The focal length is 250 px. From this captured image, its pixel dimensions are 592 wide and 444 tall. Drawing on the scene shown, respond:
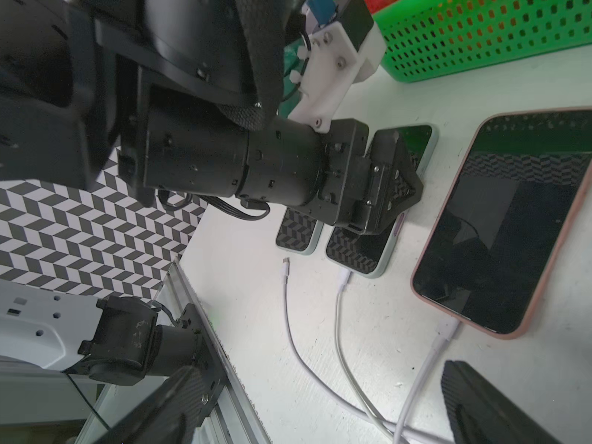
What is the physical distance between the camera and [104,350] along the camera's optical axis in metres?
0.27

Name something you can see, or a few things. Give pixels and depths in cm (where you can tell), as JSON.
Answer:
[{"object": "white charging cable", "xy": [343, 280]}, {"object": "pink-cased phone", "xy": [506, 223], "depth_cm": 16.9}]

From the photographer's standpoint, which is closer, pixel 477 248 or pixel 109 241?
pixel 477 248

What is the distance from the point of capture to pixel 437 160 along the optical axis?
222 mm

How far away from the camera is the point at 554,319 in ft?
0.46

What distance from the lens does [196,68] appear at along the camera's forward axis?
0.301 ft

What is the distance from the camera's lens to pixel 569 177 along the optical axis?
15.6cm

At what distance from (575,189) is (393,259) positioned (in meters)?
0.12

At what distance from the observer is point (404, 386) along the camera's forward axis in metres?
0.18

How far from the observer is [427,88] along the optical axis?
0.26 meters

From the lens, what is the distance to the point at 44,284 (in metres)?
0.48

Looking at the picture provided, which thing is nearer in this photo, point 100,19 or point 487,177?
point 100,19

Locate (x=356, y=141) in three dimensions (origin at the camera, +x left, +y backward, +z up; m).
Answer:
(-0.039, -0.162, 0.048)

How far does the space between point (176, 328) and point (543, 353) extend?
385 millimetres

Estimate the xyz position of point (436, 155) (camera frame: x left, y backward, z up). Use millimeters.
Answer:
(-126, -225, 55)

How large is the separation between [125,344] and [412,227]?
33.7 centimetres

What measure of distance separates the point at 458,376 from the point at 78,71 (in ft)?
0.53

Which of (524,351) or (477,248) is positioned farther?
(477,248)
